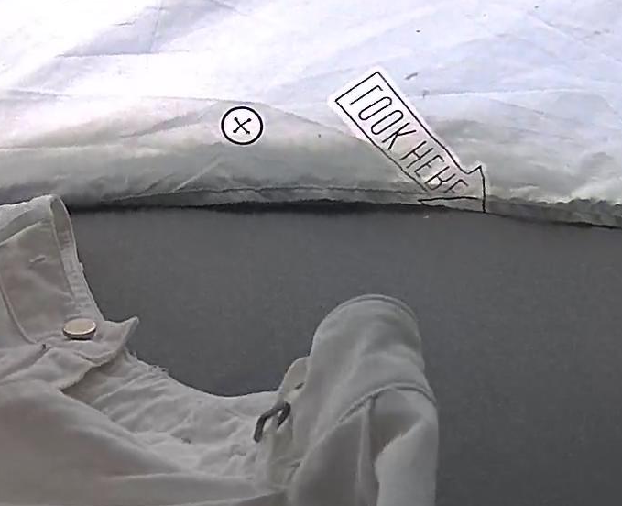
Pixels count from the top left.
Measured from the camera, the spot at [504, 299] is 410 millimeters away.
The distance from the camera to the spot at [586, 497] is 259 millimeters.
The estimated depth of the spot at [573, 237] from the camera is 521 millimeters.
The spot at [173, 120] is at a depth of 498 millimeters.
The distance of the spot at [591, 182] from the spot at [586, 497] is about 347 millimeters.
